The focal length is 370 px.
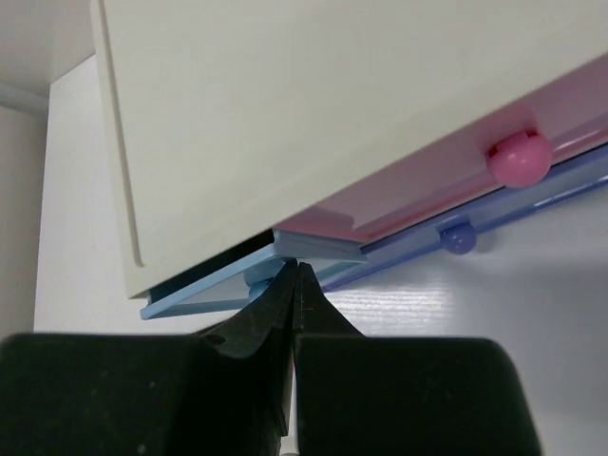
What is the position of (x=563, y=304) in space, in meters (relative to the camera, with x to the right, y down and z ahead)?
(0.141, 0.044, 0.207)

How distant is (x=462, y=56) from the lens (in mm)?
93

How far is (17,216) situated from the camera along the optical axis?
1.946ft

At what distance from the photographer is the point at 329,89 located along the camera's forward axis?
4.49 inches

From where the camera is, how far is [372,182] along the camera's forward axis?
0.110 metres

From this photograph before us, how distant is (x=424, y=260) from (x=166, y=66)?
190 mm

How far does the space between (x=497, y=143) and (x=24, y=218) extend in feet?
2.348

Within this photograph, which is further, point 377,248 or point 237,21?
point 377,248

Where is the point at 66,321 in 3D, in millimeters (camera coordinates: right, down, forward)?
(-323, 127, 486)

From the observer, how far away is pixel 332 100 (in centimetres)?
11.3

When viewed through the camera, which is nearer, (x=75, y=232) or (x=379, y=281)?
(x=379, y=281)

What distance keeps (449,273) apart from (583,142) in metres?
0.126

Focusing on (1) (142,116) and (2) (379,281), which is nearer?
(1) (142,116)

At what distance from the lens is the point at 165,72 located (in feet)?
0.532

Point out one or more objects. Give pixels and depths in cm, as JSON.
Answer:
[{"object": "white box", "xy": [332, 114], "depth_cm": 11.2}, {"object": "pink drawer", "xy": [446, 171], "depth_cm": 12.1}, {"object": "blue drawer", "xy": [458, 237], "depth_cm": 19.8}]

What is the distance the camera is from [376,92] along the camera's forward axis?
0.344ft

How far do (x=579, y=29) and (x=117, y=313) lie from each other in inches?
18.57

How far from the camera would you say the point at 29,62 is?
55.2 centimetres
